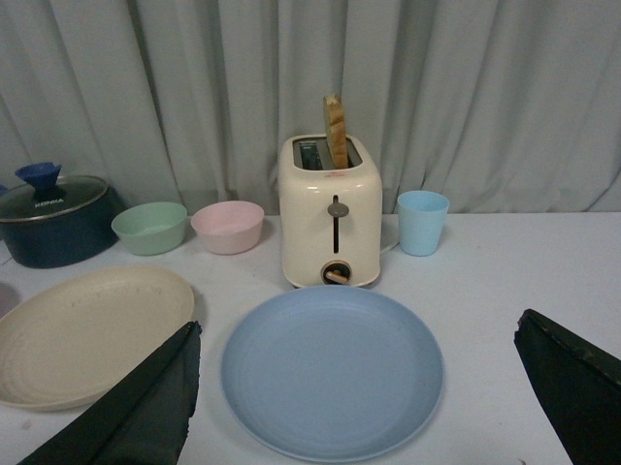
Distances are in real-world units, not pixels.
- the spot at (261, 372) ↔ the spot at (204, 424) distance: 7.3 centimetres
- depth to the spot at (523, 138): 62.0 centimetres
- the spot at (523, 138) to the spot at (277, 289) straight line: 46.1 centimetres
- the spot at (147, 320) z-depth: 48.2 centimetres
